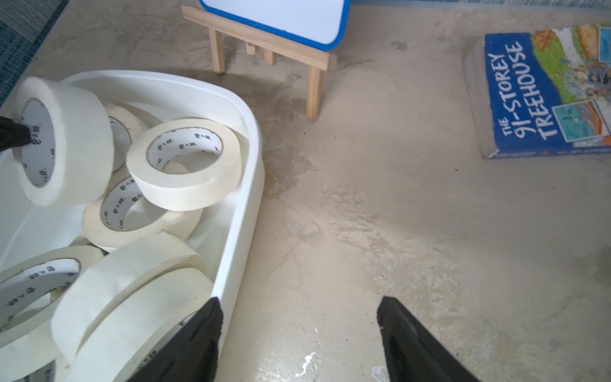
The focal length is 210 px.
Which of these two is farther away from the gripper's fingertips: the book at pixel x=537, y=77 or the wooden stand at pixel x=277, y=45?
the book

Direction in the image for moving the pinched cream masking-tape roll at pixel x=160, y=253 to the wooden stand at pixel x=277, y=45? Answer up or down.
up

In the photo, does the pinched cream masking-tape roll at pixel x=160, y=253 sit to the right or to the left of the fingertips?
left

